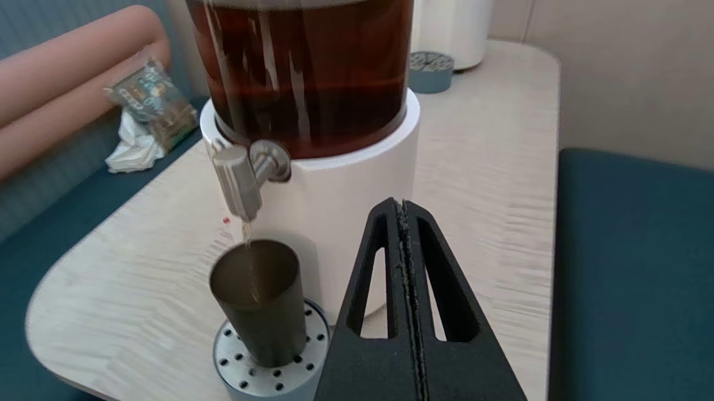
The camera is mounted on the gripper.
Operator: Suppose the dispenser tap gets nudged to the right in the picture; would it end up more centred?
[a] no
[b] yes
Robot: b
Operator: In the picture, is moving to the dispenser tap from the centre a move away from or towards the left edge?
[a] towards
[b] away from
Robot: a
